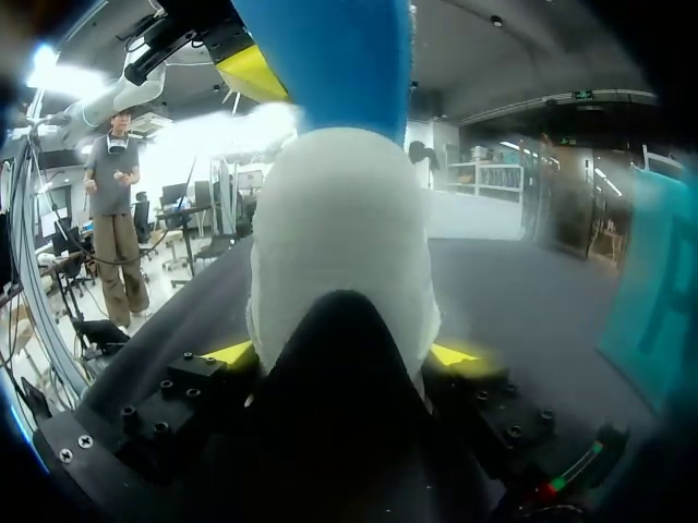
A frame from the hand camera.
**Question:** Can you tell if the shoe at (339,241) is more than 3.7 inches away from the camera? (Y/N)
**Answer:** N

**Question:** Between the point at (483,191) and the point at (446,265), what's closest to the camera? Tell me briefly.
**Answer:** The point at (446,265) sits closer.

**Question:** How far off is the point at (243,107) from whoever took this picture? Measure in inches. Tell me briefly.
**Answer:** I'd say 137.7 inches.

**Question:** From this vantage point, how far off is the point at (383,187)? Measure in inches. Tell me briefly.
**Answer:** The depth is 2.7 inches.

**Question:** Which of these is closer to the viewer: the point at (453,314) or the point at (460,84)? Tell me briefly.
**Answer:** It's the point at (453,314).

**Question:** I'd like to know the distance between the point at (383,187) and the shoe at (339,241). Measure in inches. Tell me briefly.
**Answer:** 0.9 inches

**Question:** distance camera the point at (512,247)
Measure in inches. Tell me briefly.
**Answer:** Around 15.8 inches.

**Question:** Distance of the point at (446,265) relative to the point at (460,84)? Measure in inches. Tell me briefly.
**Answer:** The distance is about 182.7 inches.

